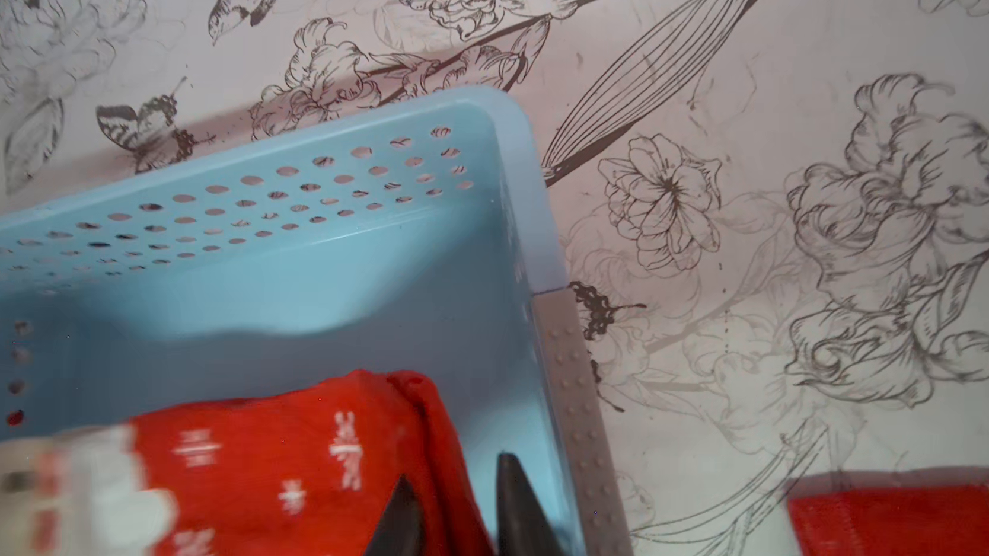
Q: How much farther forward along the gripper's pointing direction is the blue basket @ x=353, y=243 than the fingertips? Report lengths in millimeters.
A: Around 129 millimeters.
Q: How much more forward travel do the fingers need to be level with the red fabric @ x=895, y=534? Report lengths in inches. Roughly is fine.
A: Around 1 inch.
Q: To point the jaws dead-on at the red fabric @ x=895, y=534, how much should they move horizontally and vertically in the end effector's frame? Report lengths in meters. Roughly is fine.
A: Go 0.16 meters to the right and 0.07 meters down.
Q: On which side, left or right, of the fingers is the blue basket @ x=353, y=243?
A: Left.
